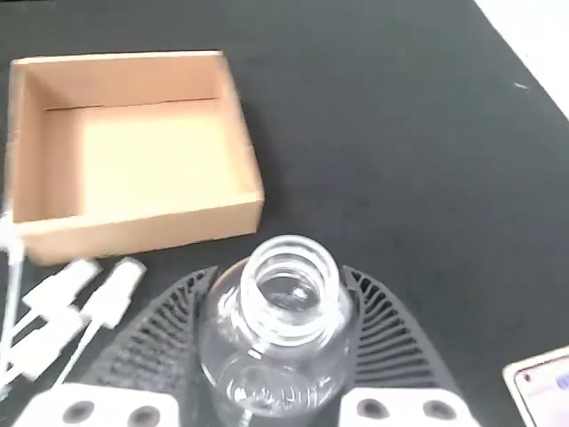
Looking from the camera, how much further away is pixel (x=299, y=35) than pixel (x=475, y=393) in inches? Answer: That's about 5.1 in.
